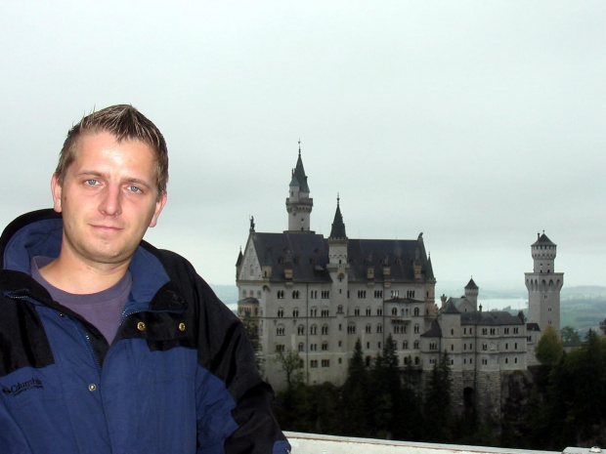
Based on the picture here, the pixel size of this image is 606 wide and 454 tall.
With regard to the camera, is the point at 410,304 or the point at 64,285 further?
the point at 410,304

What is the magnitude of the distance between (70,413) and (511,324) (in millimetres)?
65261

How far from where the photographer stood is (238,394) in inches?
137

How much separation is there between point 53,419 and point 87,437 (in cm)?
15

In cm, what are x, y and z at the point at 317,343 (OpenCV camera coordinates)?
(112, 917, 6216)

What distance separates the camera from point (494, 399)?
6234cm

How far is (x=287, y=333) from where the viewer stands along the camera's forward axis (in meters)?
61.0

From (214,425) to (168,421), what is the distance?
0.29 metres

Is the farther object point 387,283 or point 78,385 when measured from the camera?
point 387,283

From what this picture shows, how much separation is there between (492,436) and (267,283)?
64.6 feet

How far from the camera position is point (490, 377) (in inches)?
2493

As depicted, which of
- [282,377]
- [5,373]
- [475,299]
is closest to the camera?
[5,373]

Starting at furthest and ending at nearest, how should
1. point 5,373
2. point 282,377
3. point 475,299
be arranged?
point 475,299 → point 282,377 → point 5,373

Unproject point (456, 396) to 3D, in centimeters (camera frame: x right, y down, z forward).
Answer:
(1221, 1349, 6253)

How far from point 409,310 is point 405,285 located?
227 centimetres

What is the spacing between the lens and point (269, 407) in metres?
3.47

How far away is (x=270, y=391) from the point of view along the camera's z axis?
11.8 ft

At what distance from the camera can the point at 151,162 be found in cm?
333

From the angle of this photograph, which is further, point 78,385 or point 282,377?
point 282,377

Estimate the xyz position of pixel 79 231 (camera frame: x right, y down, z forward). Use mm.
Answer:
(-915, 20, 3229)

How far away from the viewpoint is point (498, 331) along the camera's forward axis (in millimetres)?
64625

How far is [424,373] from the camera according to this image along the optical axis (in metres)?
63.3

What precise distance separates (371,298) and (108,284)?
204 feet
